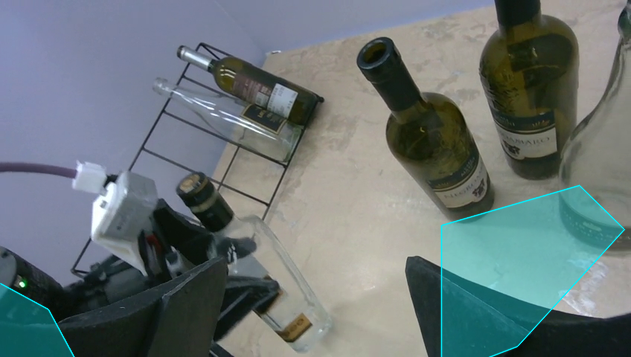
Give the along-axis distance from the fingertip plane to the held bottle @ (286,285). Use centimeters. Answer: 9.9
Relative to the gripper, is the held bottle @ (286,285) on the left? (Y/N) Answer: Y.
